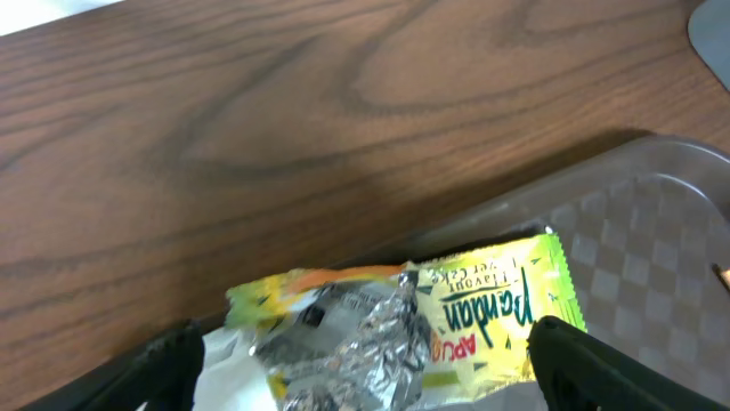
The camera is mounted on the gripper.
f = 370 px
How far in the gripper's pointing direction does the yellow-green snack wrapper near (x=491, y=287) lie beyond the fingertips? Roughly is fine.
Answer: Approximately 5 cm.
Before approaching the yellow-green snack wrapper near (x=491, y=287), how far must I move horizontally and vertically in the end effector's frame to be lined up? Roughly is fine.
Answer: 5 cm right, then 3 cm down.
